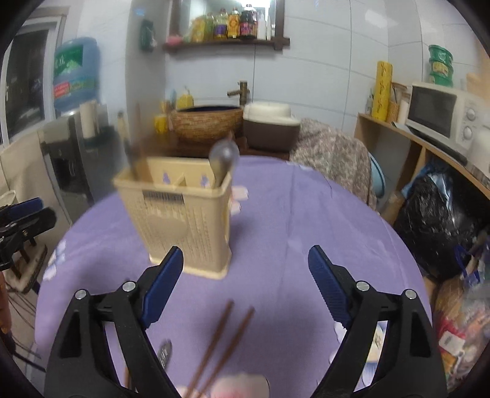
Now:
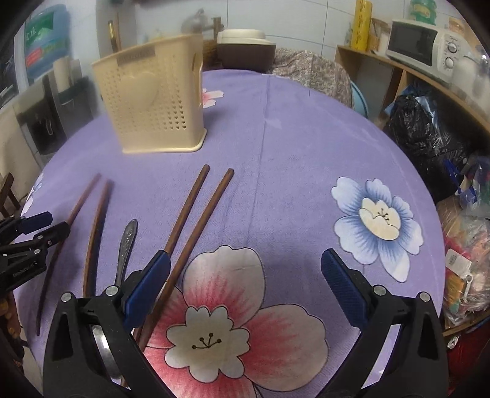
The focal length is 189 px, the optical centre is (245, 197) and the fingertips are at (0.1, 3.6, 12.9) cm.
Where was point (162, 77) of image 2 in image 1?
[191, 221]
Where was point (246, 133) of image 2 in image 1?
[268, 258]
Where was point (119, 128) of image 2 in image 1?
[147, 242]
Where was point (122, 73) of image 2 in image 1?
[149, 206]
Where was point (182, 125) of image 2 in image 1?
[209, 259]
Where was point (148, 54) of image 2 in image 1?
[177, 199]
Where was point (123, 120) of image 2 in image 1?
[151, 239]
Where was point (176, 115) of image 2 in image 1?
[204, 249]
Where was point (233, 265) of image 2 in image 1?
[248, 385]
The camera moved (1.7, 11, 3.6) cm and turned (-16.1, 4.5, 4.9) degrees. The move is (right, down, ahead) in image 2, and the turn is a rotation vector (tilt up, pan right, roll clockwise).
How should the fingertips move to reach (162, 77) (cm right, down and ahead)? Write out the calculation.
Match in image 1: (191, 221)
Lens distortion: too large to triangulate
Estimated depth ≈ 16.2 cm
Right of the camera ≈ -9.2 cm
Down from the camera ≈ -13.2 cm
Offset = (right, down, depth) - fingertips = (-9.2, -13.2, 16.2) - (0.1, 3.6, 12.9) = (-9.3, -16.8, 3.3) cm
Between the fingers? no
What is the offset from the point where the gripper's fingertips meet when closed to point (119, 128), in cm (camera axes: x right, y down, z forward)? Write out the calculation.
Match in image 1: (147, 242)
Lens distortion: too large to triangulate
Estimated depth ≈ 21.2 cm
Right of the camera ≈ -18.0 cm
Down from the camera ≈ -9.9 cm
Offset = (right, down, depth) - fingertips = (-18.0, -9.9, 21.2) - (0.1, 3.6, 12.9) = (-18.1, -13.5, 8.3) cm
Between the fingers? no
